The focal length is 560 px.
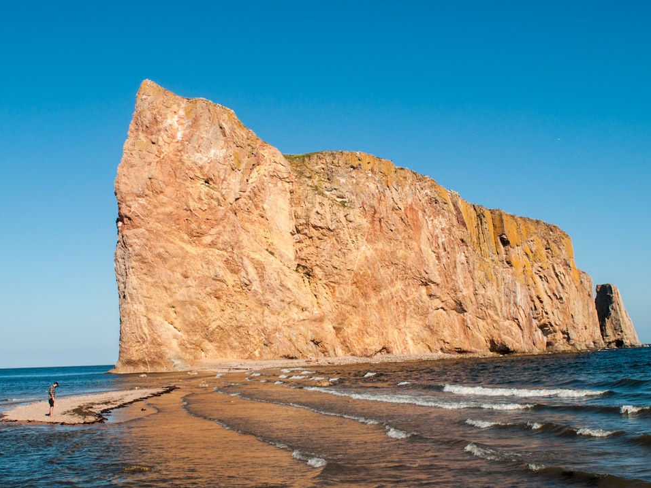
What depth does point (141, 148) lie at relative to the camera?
55038mm

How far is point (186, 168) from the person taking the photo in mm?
55777

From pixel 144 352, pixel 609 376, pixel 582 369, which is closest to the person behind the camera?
pixel 609 376

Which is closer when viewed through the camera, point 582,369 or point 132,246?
point 582,369

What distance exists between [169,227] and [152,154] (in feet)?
25.2

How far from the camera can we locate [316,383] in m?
31.5

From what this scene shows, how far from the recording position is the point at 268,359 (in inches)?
2152

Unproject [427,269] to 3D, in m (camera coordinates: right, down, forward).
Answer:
(12.49, 3.07, 68.81)

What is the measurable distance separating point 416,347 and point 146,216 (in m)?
34.2

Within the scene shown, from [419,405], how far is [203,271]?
35.9 metres

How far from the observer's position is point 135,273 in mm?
51666

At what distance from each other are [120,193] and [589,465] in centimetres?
4981

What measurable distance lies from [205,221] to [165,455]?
4440 cm

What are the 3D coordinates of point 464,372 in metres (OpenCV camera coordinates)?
(9.61, 8.93, 39.17)

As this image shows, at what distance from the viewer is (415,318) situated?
220 feet

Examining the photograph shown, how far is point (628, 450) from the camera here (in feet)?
38.0

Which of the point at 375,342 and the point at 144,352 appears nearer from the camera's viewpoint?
the point at 144,352

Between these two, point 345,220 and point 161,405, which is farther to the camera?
point 345,220

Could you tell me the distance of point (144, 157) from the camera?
54.6 meters

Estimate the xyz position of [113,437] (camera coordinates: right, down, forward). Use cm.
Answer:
(-558, 510, 1481)

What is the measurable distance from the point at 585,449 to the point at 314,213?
51.9 metres

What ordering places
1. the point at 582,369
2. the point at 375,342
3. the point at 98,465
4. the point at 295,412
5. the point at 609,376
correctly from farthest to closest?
the point at 375,342, the point at 582,369, the point at 609,376, the point at 295,412, the point at 98,465

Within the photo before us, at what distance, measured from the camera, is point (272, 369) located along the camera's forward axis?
47.7 meters
